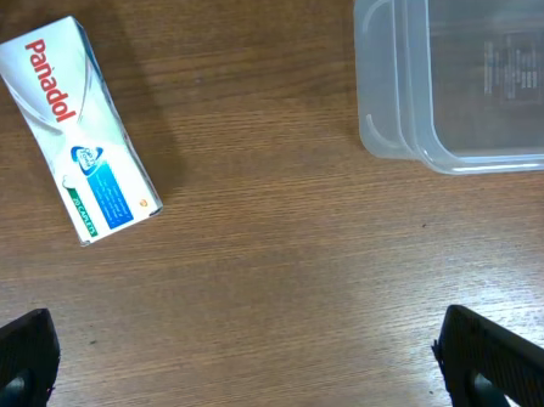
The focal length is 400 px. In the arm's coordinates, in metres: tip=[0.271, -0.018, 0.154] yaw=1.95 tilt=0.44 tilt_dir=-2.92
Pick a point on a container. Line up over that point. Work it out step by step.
Container: at (498, 49)
Going straight down, the gripper lands at: (233, 233)
Error right in the picture ≈ 0.184 m
Error up in the picture ≈ 0.129 m
Picture right, in the arm's axes = (cos(yaw), sin(yaw)) = (cos(1.95), sin(1.95)) = (-0.370, 0.929)
Picture up, in the arm's axes = (-sin(yaw), cos(yaw)) = (-0.929, -0.370)
Move = error right × picture right + error up × picture up = 0.184 × (-0.370, 0.929) + 0.129 × (-0.929, -0.370) = (-0.188, 0.123) m
Goal = tip + move = (0.271, -0.018) + (-0.188, 0.123) = (0.083, 0.105) m
Distance to move = √((-0.188)² + 0.123²) = 0.225 m
Lined up before the move (within 0.02 m)? 0.225 ≥ 0.02, so no
